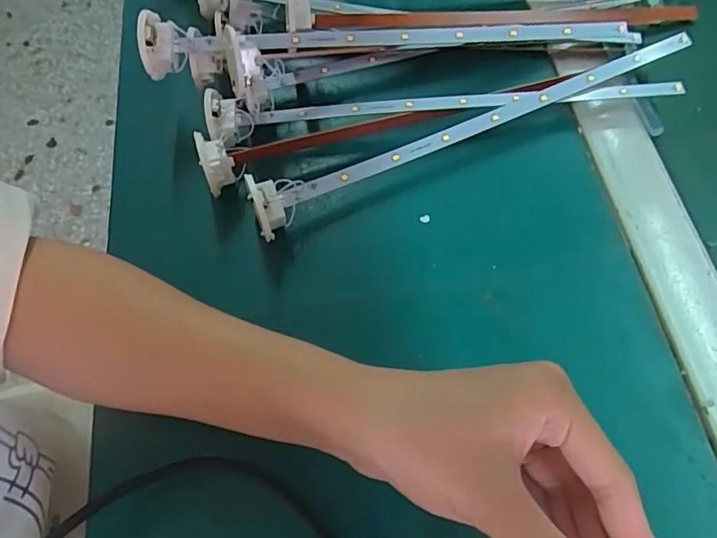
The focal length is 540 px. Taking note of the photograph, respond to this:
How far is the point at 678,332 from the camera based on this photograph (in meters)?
0.279

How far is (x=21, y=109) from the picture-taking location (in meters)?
1.345

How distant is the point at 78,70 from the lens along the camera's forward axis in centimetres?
138.6

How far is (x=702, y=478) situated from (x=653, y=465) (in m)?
0.022

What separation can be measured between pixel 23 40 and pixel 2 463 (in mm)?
1556

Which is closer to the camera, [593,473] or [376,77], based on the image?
[593,473]

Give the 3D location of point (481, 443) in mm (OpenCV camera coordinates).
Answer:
(43, 61, 189)

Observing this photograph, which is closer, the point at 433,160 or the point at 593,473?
the point at 593,473

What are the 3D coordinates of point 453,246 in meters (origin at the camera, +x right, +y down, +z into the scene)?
(0.055, -0.013, 0.308)

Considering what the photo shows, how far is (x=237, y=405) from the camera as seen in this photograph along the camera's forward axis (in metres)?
0.219

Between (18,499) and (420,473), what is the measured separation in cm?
18.1

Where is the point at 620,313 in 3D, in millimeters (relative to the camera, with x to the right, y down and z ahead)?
(135, 23, 278)

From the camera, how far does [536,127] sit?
34.0 cm

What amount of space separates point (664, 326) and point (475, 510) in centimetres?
16.1

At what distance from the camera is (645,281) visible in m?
0.290

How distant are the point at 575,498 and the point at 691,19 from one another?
352 millimetres

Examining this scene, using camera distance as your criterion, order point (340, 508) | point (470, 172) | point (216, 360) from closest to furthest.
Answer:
1. point (216, 360)
2. point (340, 508)
3. point (470, 172)

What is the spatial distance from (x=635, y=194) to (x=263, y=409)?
9.74 inches

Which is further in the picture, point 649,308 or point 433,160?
point 433,160

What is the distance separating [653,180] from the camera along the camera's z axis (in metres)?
0.320

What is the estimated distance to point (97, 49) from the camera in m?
1.405

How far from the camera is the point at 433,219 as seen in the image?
0.319m

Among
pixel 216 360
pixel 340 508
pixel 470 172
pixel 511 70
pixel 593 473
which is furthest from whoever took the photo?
pixel 511 70
